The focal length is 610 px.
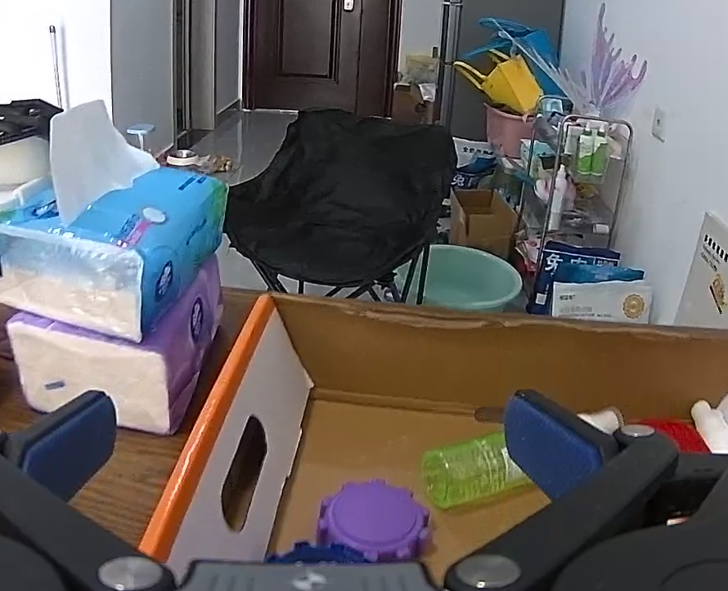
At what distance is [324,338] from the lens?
35.5 centimetres

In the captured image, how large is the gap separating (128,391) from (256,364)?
7.8 cm

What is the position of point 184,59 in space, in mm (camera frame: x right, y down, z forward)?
(-1042, -1380, 3290)

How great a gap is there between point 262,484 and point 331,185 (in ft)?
4.55

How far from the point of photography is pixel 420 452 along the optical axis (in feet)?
1.11

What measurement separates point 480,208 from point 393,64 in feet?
7.90

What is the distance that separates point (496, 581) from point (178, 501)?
0.17m

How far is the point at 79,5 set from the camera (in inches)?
84.53

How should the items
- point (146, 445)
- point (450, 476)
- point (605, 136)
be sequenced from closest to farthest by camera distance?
point (450, 476) → point (146, 445) → point (605, 136)

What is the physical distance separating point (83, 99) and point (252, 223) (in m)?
1.44

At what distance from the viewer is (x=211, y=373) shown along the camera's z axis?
391 millimetres

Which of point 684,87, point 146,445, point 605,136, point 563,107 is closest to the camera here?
point 146,445

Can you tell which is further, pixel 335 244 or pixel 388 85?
pixel 388 85

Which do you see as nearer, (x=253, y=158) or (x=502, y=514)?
(x=502, y=514)

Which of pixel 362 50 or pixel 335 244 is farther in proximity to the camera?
pixel 362 50

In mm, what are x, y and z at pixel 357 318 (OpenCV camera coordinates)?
(-3, 13, 348)

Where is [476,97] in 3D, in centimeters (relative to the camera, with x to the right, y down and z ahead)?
(52.9, -90.0, 268.6)

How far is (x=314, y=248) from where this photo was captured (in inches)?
56.47

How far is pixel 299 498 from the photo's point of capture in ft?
0.99

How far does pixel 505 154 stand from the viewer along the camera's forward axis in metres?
2.48

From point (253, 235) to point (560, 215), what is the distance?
1025 millimetres

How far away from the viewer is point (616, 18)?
188.8 cm

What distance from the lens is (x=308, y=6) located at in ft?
13.45
